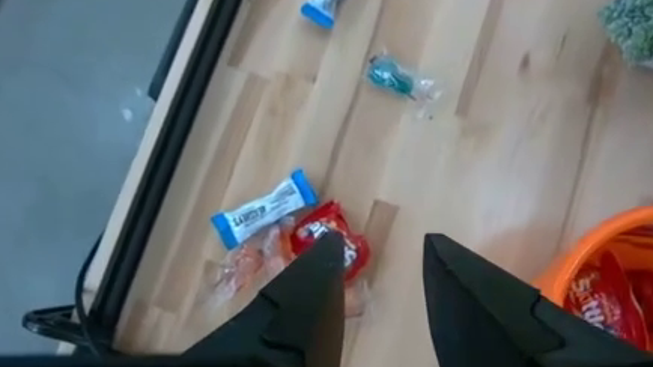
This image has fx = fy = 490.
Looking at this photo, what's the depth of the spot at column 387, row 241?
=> 17.0 inches
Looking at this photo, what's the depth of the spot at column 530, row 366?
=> 2.3 inches
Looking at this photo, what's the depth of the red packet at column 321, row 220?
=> 16.5 inches
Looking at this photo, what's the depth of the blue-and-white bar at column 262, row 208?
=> 17.0 inches
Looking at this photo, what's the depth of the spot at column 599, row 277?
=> 14.8 inches
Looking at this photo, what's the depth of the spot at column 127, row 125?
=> 53.3 inches
